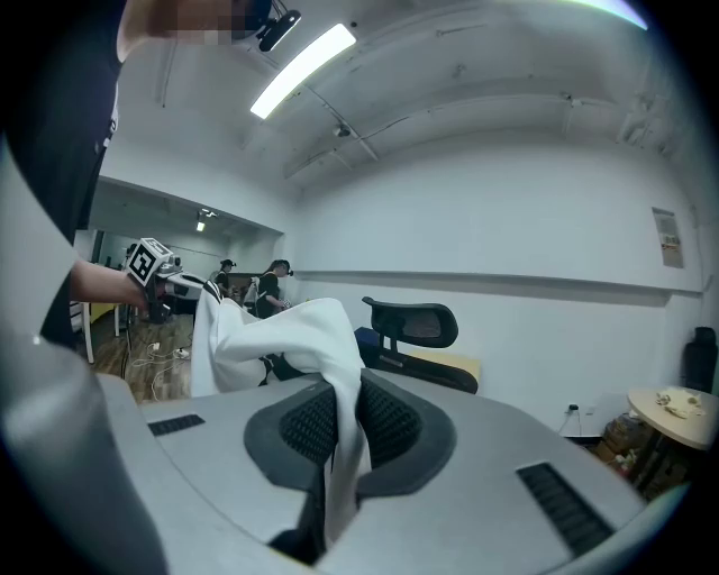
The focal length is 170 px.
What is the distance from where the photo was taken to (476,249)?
50.85 inches

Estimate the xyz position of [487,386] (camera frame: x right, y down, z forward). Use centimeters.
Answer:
(117.2, 93.5, 121.2)

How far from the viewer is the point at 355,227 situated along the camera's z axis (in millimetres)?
2117

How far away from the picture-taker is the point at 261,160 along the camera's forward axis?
2254mm

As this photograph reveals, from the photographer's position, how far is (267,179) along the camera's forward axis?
2437mm

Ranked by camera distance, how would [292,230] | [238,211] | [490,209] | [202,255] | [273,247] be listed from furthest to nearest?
1. [202,255]
2. [273,247]
3. [292,230]
4. [238,211]
5. [490,209]

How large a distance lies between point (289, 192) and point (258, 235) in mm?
1951

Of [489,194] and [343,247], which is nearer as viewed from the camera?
[489,194]

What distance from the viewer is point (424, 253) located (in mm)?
1579

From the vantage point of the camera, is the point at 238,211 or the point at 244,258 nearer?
the point at 238,211

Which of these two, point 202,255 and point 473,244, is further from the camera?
point 202,255

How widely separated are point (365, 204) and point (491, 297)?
175.9 cm

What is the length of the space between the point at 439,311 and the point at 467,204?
145.4cm

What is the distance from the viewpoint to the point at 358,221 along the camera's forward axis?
6.865ft

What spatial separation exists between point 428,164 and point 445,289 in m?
1.41

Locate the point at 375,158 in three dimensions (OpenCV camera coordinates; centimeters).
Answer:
(21.7, -173.9, 200.5)

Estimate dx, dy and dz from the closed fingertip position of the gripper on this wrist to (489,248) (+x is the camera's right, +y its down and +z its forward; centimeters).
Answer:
(111.1, -36.9, 112.3)

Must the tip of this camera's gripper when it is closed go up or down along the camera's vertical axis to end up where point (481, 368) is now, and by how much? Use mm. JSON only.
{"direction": "down", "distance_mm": 714}

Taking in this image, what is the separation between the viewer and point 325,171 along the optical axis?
8.118ft

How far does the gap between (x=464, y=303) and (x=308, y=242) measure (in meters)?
2.38

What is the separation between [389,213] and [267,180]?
2239 mm

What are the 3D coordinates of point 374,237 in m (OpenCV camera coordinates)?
(0.172, -0.563, 1.933)

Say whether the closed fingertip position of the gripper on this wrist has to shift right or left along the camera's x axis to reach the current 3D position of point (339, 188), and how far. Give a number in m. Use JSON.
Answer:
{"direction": "left", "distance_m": 0.300}

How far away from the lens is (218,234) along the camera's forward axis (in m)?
4.31

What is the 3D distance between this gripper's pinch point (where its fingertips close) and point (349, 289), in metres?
2.15

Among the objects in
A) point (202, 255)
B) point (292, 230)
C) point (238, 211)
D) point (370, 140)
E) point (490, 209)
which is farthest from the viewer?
point (202, 255)

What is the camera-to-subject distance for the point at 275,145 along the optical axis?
6.818 feet
